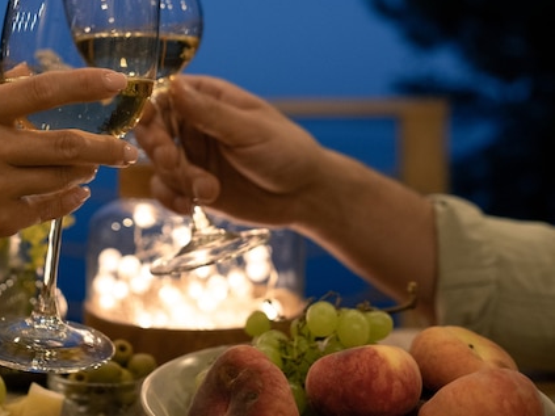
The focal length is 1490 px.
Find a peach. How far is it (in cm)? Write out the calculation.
Position in the image: (455, 354)
Edges: (410, 352), (511, 356)
Span in pixels = √((511 - 410)² + (356 - 352)²) = 101 px
Real span ≈ 5.5 cm
Distance = focal length × real span / span in pixels = 1490 × 5.5 / 101 = 81.1 cm
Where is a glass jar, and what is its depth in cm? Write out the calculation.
Position in the image: (186, 293)
Edges: (87, 256), (302, 303)
Span in pixels = √((302 - 87)² + (303 - 256)²) = 220 px
Real span ≈ 15.9 cm
Distance = focal length × real span / span in pixels = 1490 × 15.9 / 220 = 107.7 cm
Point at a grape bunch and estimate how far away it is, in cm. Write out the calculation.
Position in the image: (316, 337)
Edges: (263, 352), (391, 316)
Span in pixels = √((391 - 263)² + (352 - 316)²) = 133 px
Real span ≈ 7.7 cm
Distance = focal length × real span / span in pixels = 1490 × 7.7 / 133 = 86.3 cm
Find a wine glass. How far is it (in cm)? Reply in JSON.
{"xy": [67, 36], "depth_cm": 79.1}
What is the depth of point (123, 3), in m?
0.807
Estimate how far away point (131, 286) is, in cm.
106.3
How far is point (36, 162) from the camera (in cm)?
78.1
